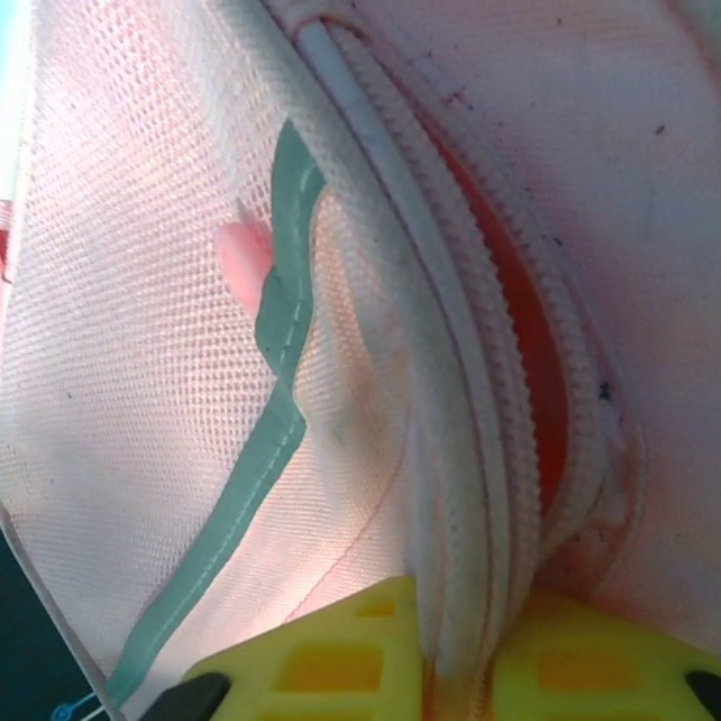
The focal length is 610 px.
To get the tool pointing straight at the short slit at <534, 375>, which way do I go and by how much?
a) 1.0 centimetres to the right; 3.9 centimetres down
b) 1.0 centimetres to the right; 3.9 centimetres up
b)
